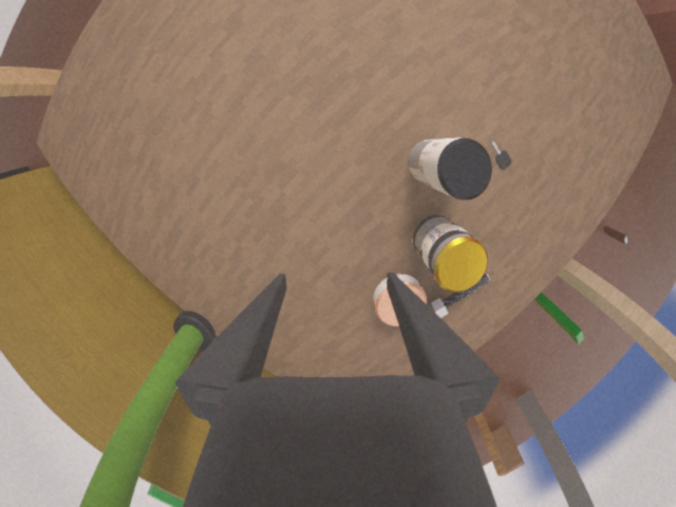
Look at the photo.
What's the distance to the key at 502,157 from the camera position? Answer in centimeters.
It's 33.9 centimeters away.
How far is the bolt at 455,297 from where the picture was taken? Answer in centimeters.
41.2 centimeters from the camera.
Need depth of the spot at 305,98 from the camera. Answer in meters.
Its depth is about 0.317 meters.
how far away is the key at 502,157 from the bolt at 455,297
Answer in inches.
About 9.5 inches apart.
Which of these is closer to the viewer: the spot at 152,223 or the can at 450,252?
The can at 450,252 is closer to the camera.
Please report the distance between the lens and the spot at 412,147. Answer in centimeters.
Roughly 34.2 centimeters.
